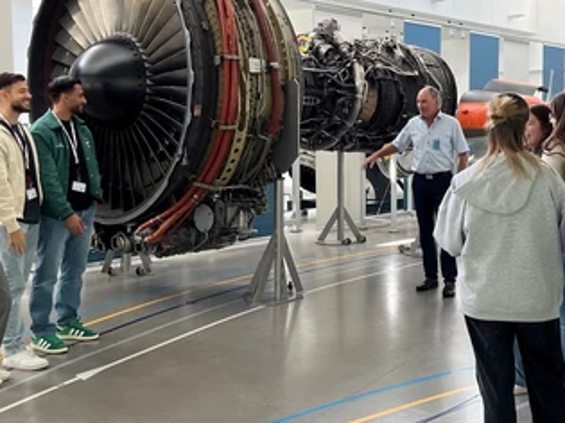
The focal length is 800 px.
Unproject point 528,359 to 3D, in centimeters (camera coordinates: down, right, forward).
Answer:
(51, 84, 267)

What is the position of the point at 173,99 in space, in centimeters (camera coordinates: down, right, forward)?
(-72, -69, 531)

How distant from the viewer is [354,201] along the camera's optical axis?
1078 cm

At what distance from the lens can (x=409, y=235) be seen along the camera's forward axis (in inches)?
400

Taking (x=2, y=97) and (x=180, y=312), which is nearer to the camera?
(x=2, y=97)

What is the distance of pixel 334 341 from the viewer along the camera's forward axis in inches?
199

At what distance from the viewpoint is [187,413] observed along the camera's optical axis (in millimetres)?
3863

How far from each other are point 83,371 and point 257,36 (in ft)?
7.96

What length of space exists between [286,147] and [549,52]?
37.2ft

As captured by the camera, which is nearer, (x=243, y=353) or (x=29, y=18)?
(x=243, y=353)

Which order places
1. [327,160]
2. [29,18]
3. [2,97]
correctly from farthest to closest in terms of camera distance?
[327,160]
[29,18]
[2,97]

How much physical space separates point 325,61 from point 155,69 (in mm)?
2544

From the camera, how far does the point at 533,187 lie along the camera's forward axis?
2.59 metres

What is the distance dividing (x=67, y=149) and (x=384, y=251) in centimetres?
468

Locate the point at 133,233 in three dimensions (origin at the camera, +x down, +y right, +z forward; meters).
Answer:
(0.15, -0.99, 5.55)

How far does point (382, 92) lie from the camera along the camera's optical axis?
8.14 m

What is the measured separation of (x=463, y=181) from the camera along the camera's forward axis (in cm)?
270

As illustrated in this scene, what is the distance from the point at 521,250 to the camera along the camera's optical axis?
8.42 ft

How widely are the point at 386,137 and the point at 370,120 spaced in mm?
457

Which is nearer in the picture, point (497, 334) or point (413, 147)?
point (497, 334)

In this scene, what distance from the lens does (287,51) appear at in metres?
5.69

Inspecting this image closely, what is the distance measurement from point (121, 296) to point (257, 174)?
1.68 metres

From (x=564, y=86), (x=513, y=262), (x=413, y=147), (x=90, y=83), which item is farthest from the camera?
(x=564, y=86)
